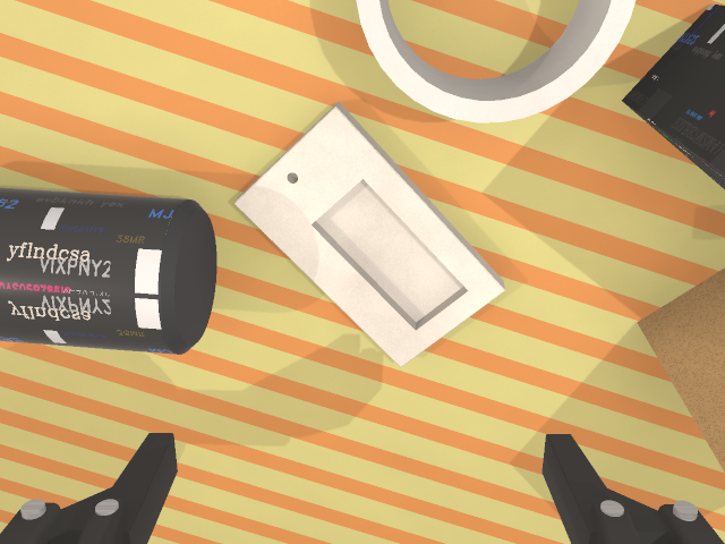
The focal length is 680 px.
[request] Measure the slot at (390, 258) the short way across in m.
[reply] 0.032
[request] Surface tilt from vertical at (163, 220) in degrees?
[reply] 23
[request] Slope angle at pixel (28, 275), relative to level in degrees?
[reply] 19
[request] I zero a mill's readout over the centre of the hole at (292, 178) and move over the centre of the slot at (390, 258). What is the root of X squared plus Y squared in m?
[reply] 0.056
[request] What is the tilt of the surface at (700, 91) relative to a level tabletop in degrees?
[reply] 90
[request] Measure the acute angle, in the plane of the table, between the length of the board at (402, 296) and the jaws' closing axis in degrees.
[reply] 47
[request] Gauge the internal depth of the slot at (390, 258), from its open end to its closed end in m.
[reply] 0.008
